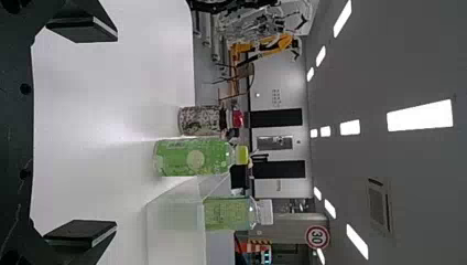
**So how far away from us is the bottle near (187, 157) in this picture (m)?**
0.379 m

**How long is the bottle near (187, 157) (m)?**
0.151 m

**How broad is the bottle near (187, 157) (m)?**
0.059 m

